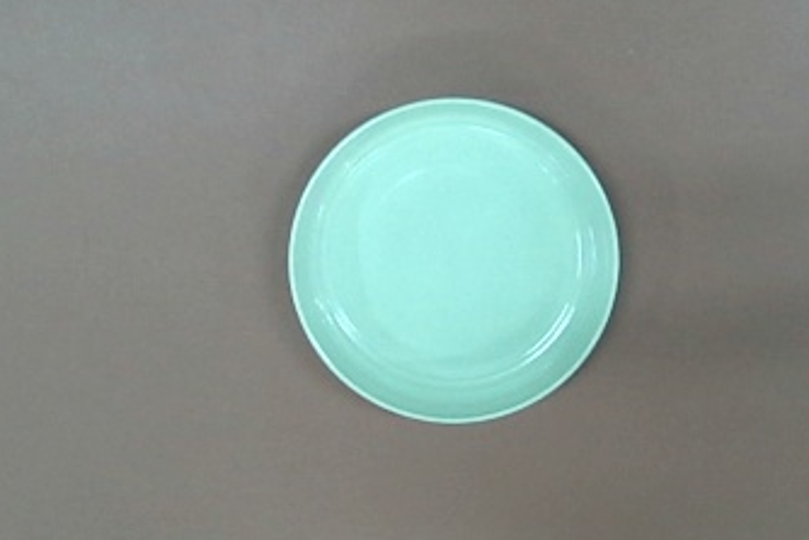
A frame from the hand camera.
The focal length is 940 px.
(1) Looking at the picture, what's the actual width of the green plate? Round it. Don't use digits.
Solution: Twenty centimetres.
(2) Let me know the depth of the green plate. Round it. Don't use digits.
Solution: Fifty-nine centimetres.
